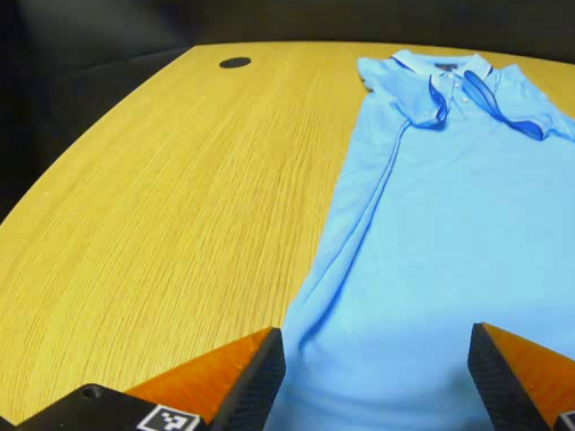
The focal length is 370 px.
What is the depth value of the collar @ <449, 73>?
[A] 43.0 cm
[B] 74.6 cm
[A]

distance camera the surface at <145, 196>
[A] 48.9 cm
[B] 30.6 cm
[B]

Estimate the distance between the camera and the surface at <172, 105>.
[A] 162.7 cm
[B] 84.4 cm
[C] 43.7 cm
[C]

